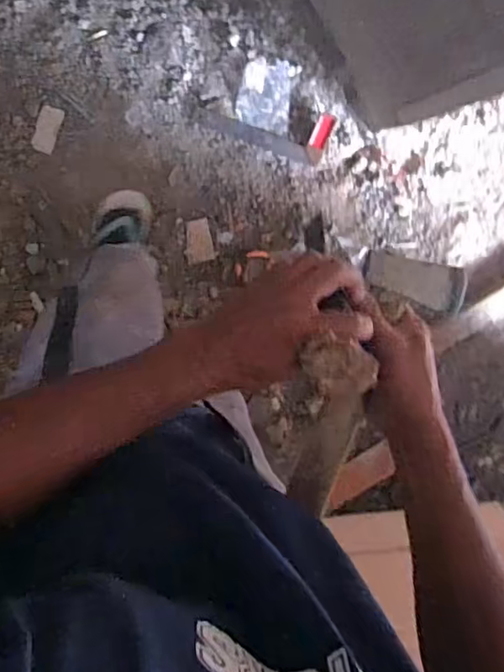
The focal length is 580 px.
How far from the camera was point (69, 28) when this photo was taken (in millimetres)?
1201

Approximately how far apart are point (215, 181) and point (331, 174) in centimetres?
28.9

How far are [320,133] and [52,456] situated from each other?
108.7 cm

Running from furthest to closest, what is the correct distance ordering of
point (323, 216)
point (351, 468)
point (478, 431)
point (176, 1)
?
point (478, 431), point (323, 216), point (176, 1), point (351, 468)

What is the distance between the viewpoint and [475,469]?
174.3cm

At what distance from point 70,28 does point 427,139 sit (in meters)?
0.915

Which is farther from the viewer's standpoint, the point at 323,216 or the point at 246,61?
the point at 323,216

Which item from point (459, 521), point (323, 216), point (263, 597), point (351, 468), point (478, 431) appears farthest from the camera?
point (478, 431)

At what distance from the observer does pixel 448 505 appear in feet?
1.696

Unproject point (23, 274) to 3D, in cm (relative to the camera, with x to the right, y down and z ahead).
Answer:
(-54.7, -15.0, 134.4)

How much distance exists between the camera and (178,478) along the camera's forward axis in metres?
0.430

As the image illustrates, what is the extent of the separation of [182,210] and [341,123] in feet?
1.452

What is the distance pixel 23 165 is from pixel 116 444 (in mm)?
1071

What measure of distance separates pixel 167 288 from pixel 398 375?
95.2 centimetres

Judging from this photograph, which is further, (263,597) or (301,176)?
(301,176)

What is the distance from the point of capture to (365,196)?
4.769 ft

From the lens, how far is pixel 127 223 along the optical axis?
1.229m

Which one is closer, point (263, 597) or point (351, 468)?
point (263, 597)

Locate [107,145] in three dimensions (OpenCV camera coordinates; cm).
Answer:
(-34.4, -45.3, 129.9)

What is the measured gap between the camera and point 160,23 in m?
1.221

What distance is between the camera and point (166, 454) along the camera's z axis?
1.429ft

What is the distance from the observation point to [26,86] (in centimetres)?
122.9

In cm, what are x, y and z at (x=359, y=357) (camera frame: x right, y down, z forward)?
(8.0, 1.2, 45.3)
